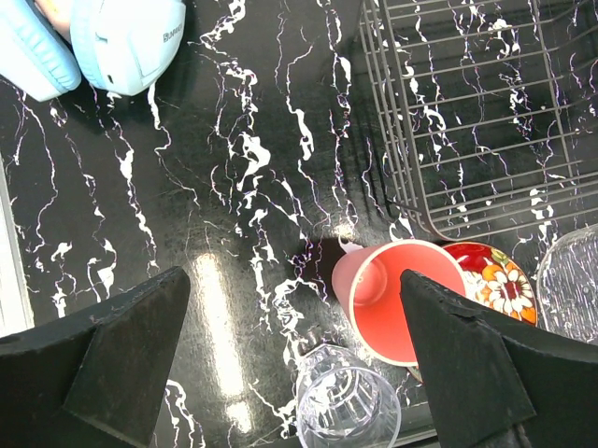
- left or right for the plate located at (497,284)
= right
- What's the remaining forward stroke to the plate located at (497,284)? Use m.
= 0.122
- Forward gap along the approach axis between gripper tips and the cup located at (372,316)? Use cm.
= 7.0
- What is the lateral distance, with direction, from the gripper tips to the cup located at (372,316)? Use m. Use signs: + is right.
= +0.067
